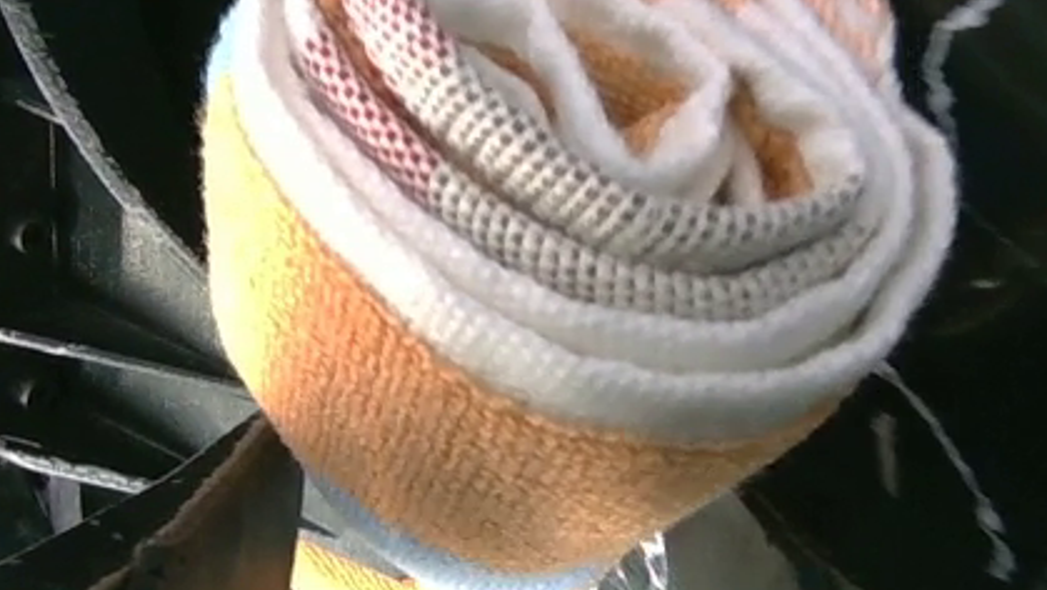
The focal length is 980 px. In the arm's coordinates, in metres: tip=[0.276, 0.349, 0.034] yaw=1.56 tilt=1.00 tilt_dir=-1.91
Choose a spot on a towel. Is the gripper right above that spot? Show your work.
Towel: pixel (583, 198)
Spot straight below the gripper: (607, 366)
Error right in the picture: about 0.044 m, after correcting for the viewing angle (in raw pixels, the point is left of the landing spot)
Error up in the picture: about 0.064 m
Picture right, in the arm's axes = (cos(yaw), sin(yaw)) = (cos(1.56), sin(1.56)) = (0.011, 1.000)
Picture up, in the arm's axes = (-sin(yaw), cos(yaw)) = (-1.000, 0.011)
Move = error right * picture right + error up * picture up = 0.044 * (0.011, 1.000) + 0.064 * (-1.000, 0.011) = (-0.064, 0.045) m
New position = tip + move = (0.276, 0.349) + (-0.064, 0.045) = (0.212, 0.394) m
Length of the move = sqrt((-0.064)^2 + 0.045^2) = 0.078 m
Lined up (within 0.02 m)? 0.078 >= 0.02, so no
